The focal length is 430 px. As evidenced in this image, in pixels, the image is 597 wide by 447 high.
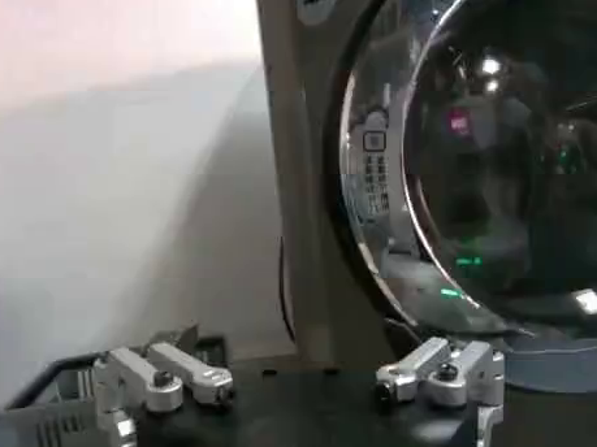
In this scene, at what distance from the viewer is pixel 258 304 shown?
127.5cm

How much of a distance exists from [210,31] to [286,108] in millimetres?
868

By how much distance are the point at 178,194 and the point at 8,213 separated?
543mm

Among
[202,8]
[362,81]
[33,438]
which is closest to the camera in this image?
[362,81]

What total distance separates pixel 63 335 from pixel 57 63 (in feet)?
2.732

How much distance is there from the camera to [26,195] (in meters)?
1.259

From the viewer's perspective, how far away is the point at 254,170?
125.2cm

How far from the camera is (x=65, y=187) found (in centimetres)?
125.6

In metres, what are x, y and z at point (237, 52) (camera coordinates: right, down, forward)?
(-0.178, -0.494, 1.232)

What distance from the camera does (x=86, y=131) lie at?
124.4cm

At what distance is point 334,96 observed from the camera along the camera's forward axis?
46.6 cm

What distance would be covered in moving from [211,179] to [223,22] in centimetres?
45.4

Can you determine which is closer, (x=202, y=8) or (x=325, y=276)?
(x=325, y=276)

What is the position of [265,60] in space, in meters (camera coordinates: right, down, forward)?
(-0.040, -0.196, 0.515)

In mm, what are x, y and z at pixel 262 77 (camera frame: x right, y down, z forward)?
(-107, -424, 1241)

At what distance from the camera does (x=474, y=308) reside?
0.459 meters

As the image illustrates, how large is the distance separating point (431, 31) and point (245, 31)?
916 mm

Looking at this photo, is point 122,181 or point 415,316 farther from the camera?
point 122,181

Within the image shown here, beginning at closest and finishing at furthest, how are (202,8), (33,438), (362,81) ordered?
1. (362,81)
2. (33,438)
3. (202,8)

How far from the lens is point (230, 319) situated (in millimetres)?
1277

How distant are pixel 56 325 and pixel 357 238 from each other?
119.9 cm

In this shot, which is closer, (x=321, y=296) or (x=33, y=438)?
(x=321, y=296)

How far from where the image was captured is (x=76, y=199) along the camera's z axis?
4.127 feet
